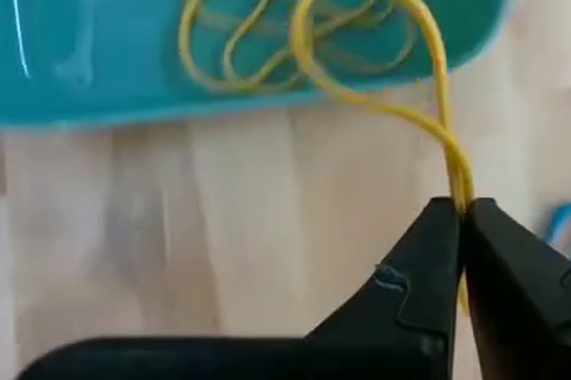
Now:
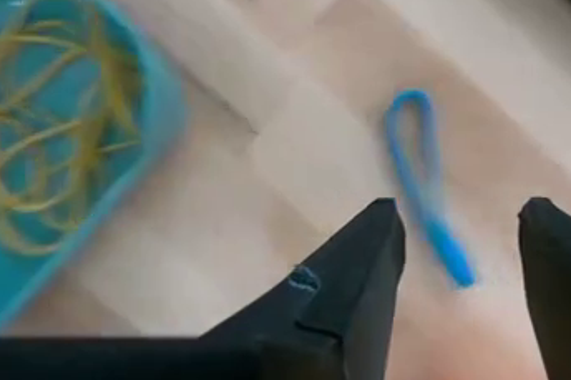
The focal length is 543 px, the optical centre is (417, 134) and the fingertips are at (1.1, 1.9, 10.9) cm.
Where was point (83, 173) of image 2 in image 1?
[286, 56]
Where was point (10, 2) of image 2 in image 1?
out of view
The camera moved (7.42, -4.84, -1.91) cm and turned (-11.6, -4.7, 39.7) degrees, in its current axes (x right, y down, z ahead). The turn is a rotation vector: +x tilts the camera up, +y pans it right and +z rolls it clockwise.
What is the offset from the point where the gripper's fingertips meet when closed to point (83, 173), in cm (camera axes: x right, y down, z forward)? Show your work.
In image 1: (286, 56)
Lens distortion: small
Corrected for the turn = (286, 56) rotated by (11.6, 4.7, -39.7) degrees = (269, 41)
Parallax in x = 269 − 83 = 186 px
Pixels from centre = 269 − 417 = -148 px
Depth = (focal length × move right − pixels from centre × move ahead) ÷ parallax = (543 × 7.42 − (-148) × (-1.91)) ÷ 186 = (4029.06 − 282.68) ÷ 186 = 3746.38 ÷ 186 = 20.1 cm
Right of the camera ≈ -12.5 cm
Down from the camera ≈ 1.5 cm
From the fingertips = (right, down, depth) − fingertips = (-12.5, 1.5, 20.1) − (1.1, 1.9, 10.9) = (-13.6, -0.4, 9.2) cm
Would the fingertips close on that exact spot? no
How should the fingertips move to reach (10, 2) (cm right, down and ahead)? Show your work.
In image 1: out of view, so can't triangulate
Depth ≈ 20.1 cm
Right of the camera ≈ -15.3 cm
Down from the camera ≈ -5.0 cm
From the fingertips = (right, down, depth) − fingertips = (-15.3, -5.0, 20.1) − (1.1, 1.9, 10.9) = (-16.4, -6.9, 9.2) cm
Would the fingertips close on that exact spot? no
